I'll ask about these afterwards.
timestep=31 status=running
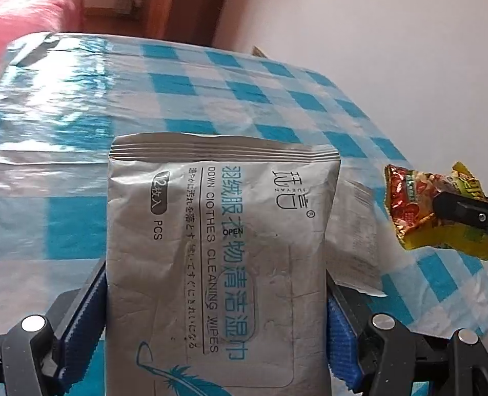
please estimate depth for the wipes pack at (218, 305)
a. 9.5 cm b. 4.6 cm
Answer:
a.
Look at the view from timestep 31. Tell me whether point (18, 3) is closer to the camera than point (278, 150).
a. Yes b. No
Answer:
b.
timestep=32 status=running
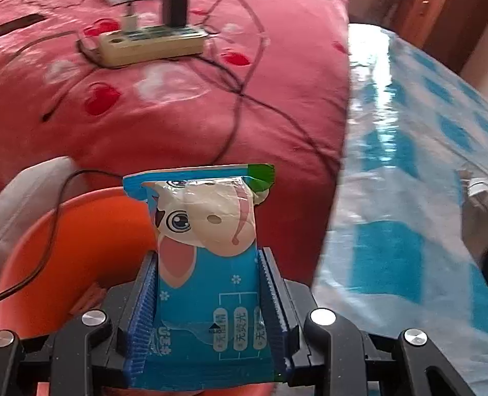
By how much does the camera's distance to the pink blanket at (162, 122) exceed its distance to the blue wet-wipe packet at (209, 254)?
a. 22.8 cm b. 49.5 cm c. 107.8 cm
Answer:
a.
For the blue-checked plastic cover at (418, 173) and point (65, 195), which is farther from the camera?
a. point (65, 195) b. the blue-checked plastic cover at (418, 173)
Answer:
a.
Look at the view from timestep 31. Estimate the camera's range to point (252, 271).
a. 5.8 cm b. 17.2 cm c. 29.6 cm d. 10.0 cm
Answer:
d.
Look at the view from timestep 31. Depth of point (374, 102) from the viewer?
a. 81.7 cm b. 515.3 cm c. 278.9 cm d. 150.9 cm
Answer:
a.
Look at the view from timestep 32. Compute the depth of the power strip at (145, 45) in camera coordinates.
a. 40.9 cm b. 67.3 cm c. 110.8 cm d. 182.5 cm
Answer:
a.
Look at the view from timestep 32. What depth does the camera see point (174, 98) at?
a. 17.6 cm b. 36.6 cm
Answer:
b.
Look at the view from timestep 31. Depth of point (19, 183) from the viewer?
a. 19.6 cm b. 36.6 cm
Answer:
a.
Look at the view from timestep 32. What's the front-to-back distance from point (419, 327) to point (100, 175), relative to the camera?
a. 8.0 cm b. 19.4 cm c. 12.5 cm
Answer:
b.
